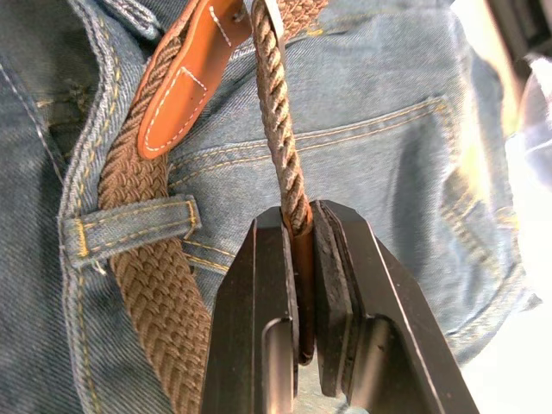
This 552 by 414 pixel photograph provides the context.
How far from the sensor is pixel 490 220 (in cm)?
23.3

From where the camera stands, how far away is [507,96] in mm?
417

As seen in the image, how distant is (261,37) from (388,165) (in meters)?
0.151

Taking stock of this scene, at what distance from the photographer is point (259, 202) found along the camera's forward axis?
0.525 ft

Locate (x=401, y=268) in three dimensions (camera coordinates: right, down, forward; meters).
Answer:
(0.024, 0.013, 0.066)

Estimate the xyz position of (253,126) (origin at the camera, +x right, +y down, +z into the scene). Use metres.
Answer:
(-0.011, -0.038, 0.164)

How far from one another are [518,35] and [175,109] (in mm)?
508

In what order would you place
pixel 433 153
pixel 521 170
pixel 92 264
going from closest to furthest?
pixel 92 264, pixel 433 153, pixel 521 170

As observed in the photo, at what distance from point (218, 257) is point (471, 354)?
0.176 metres

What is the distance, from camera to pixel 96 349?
113 millimetres

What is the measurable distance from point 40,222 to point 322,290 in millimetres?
107

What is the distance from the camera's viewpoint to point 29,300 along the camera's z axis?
0.113 metres

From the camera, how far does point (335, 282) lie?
64 mm

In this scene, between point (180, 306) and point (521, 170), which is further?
point (521, 170)

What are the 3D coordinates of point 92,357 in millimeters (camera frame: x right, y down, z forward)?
(-62, 51, 113)

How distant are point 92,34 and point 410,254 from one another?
0.637 ft

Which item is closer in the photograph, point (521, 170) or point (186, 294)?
point (186, 294)

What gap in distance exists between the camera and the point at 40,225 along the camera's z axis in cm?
11.9

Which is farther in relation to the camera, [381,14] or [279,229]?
[381,14]

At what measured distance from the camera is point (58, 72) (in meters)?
0.128

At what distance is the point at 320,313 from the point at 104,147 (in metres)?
0.090

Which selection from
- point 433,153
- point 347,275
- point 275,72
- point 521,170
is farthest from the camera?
point 521,170

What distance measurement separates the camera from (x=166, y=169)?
139 millimetres
